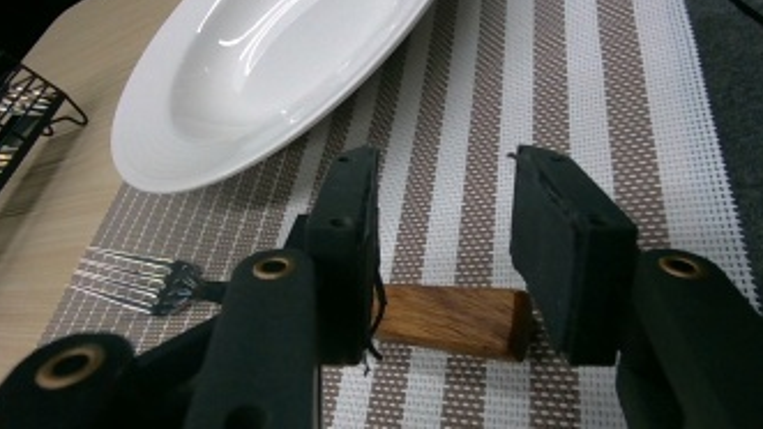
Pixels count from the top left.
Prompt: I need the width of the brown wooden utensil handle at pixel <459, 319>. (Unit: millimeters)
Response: 15 millimeters

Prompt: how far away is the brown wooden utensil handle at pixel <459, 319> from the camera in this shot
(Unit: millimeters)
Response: 128 millimeters

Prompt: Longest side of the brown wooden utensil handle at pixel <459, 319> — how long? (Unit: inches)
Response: 1.6 inches

